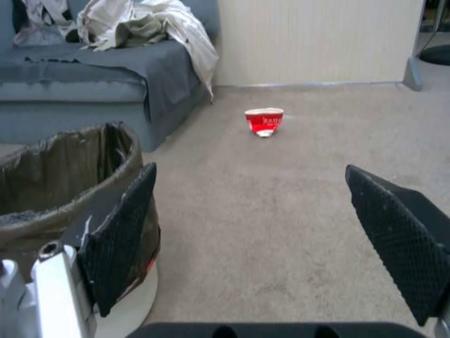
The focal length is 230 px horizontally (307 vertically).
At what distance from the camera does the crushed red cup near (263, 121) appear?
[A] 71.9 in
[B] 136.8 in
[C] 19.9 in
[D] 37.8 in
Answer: [D]
